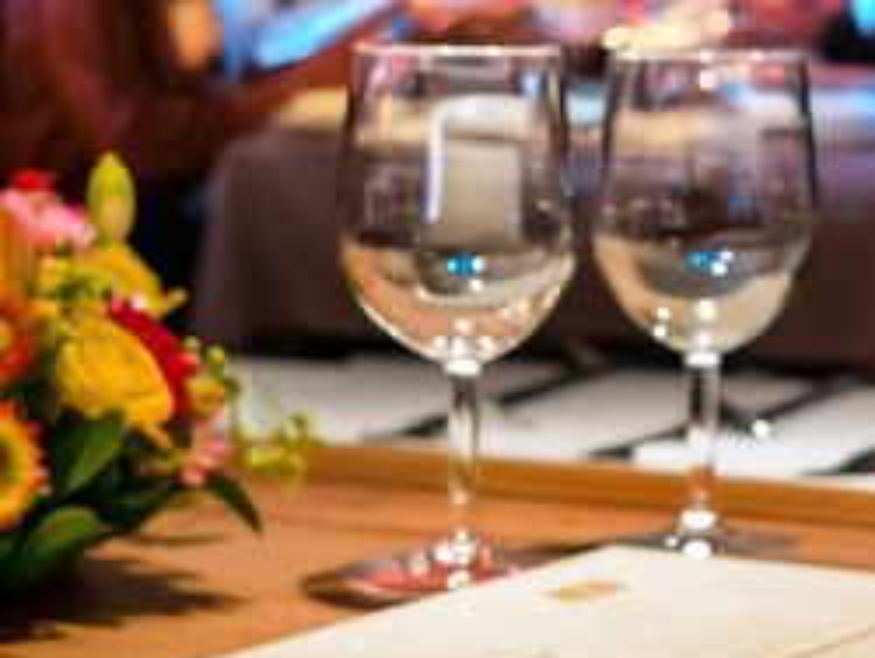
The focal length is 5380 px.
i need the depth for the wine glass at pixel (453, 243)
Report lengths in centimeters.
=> about 190.6 centimeters
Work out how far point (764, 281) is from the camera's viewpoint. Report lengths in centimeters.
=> about 195.7 centimeters
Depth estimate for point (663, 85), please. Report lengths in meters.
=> about 1.953 meters
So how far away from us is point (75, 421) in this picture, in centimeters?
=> about 186.8 centimeters
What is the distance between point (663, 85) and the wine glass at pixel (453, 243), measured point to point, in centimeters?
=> about 10.6 centimeters
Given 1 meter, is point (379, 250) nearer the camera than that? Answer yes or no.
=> no
